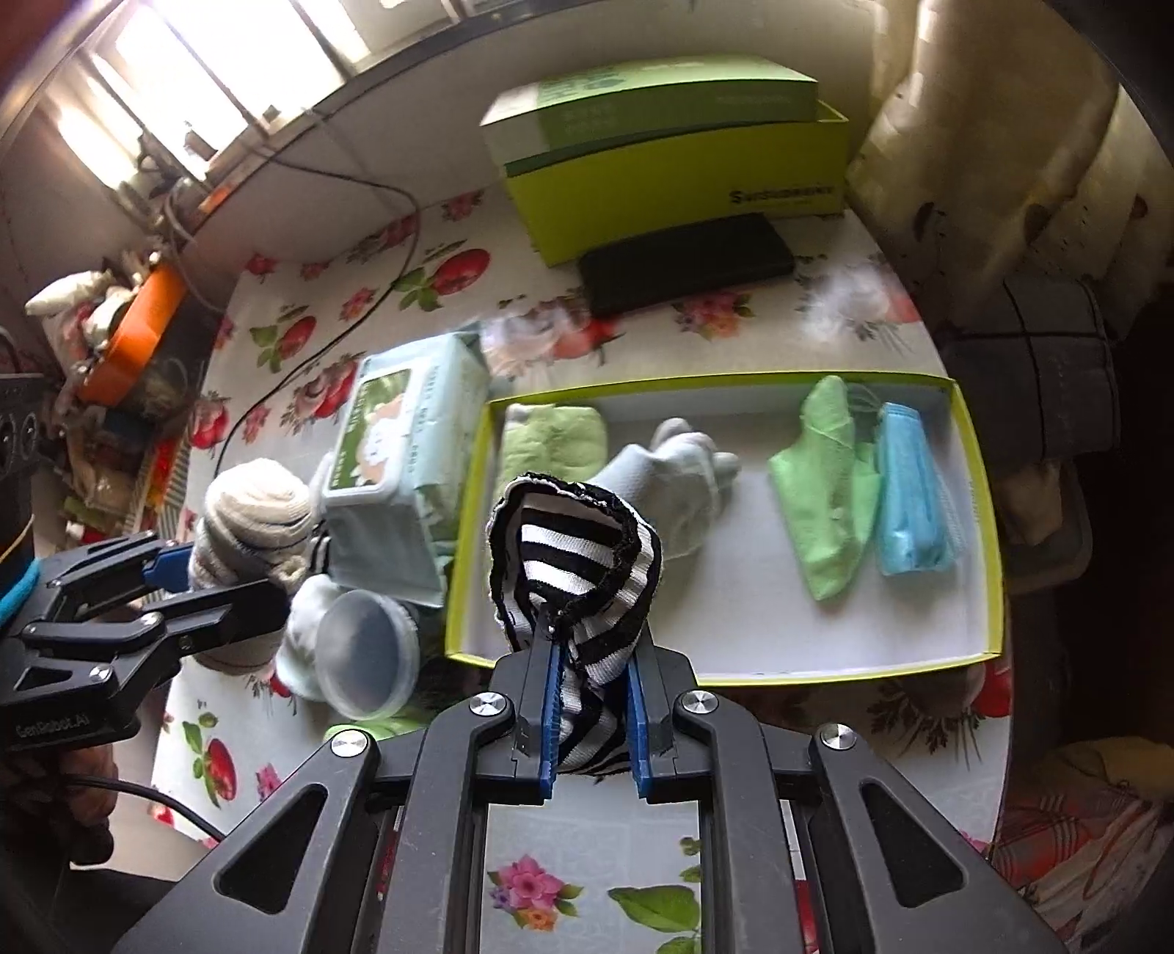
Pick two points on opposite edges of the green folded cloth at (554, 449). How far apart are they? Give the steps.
True size ≈ 5.9 cm
Opposite edges: (500, 449), (607, 449)
Size in pixels = 607 - 500 = 107 px
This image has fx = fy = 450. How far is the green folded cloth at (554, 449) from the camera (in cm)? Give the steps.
Depth = focal length × true size / size in pixels = 450 × 5.9 / 107 = 24.8 cm
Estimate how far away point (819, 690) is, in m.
0.19
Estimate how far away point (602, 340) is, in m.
0.31
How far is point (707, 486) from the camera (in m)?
0.20
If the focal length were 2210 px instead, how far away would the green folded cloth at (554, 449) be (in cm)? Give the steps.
Depth = focal length × true size / size in pixels = 2210 × 5.9 / 107 = 121.9 cm
